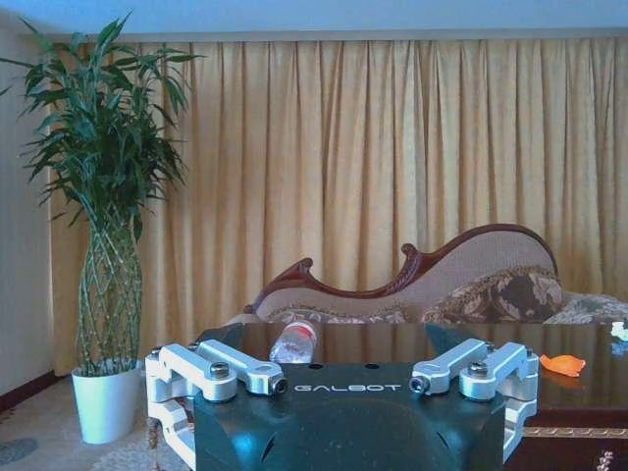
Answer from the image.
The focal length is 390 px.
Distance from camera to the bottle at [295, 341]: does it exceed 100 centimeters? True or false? false
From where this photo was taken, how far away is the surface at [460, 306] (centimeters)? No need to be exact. 184 centimeters
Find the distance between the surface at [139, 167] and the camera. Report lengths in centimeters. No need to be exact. 192 centimeters
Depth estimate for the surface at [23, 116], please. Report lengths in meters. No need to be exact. 2.40 meters
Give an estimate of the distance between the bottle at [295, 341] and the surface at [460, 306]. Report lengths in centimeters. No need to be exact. 144 centimeters
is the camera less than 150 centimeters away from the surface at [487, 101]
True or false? false
